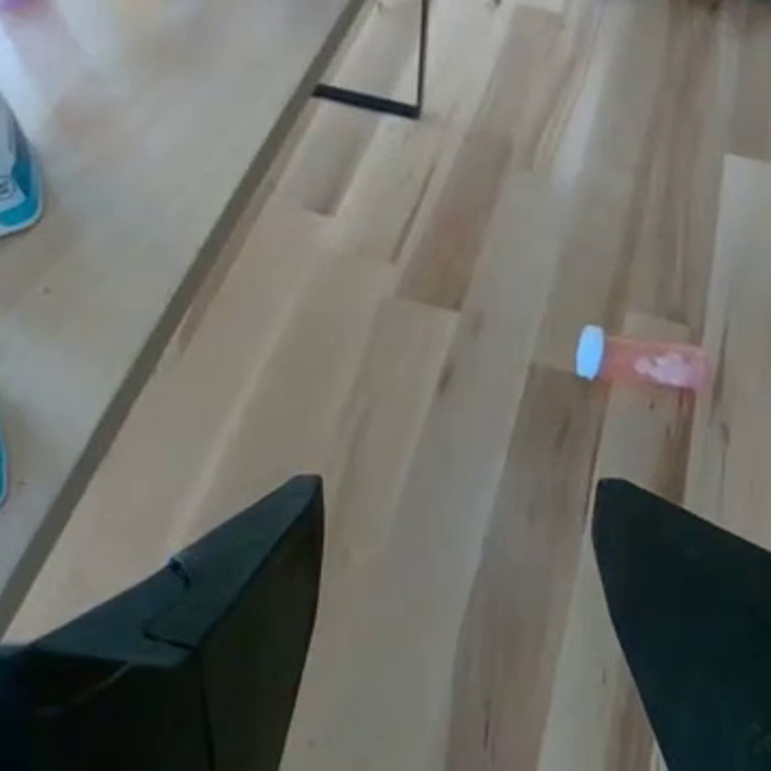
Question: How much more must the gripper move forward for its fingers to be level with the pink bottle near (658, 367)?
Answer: 25.9 centimeters.

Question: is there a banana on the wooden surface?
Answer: no, there's no banana in view.

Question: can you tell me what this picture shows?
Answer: two dark gripper fingers reach over a wood-plank surface where a pinkish container with a white end lies on its side, with blue and white items on a pale surface at the left.

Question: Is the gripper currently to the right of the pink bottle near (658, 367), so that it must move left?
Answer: No.

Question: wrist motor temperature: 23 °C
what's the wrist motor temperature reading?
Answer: the wrist motor is at 23 °C.

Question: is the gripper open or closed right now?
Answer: the gripper is open, with a wide gap between its fingers.

